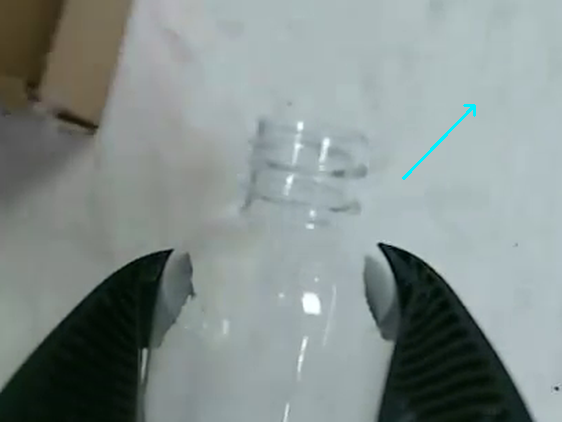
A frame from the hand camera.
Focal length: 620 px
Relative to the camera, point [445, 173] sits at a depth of 8 in.
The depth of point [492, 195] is 8 in.
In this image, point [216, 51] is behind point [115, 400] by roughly 4 in.
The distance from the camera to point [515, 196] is 8 in.
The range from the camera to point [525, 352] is 8 in.
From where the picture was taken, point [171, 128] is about 8 in away.
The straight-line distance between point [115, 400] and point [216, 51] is 5 in.
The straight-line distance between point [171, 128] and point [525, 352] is 5 in.
